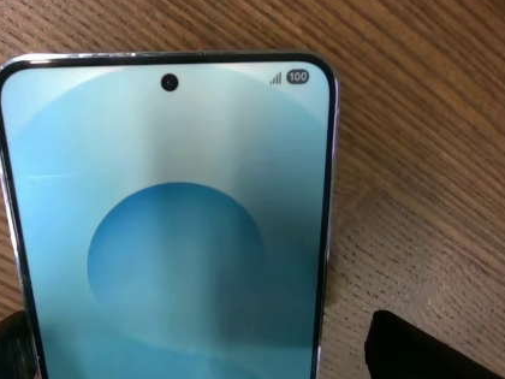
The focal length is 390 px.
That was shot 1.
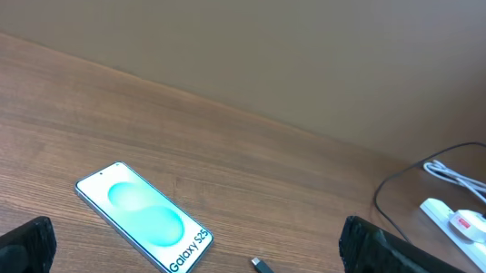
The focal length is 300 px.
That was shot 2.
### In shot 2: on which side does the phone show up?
Left

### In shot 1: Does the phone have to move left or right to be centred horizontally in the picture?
Right

